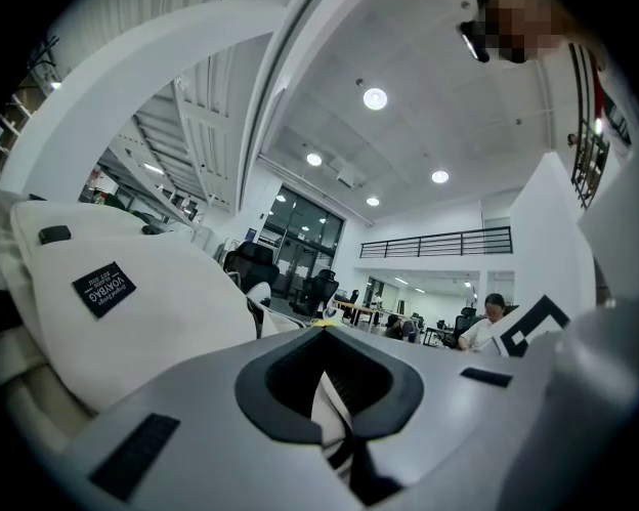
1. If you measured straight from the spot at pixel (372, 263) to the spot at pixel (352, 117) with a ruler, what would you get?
5.53 m
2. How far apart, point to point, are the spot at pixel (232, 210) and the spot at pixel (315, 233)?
3.45 m
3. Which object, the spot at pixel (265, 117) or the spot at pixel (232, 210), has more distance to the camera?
The spot at pixel (232, 210)
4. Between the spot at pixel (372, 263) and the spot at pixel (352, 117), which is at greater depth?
The spot at pixel (372, 263)
